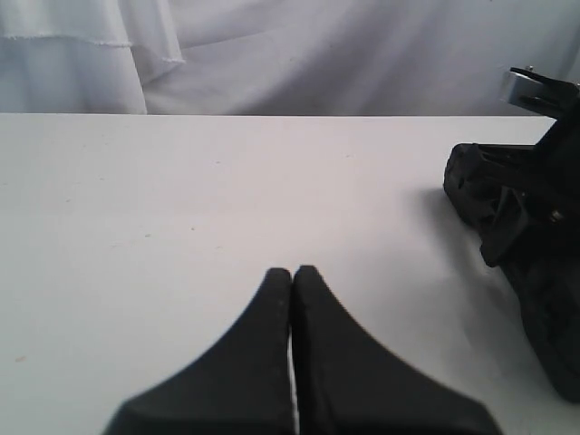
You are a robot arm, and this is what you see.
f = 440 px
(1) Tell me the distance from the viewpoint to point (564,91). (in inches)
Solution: Approx. 11.8in
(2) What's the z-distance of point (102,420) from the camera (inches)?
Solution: Approx. 10.8in
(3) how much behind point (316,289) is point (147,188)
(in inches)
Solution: Approx. 15.6in
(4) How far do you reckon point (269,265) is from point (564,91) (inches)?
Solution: Approx. 10.1in
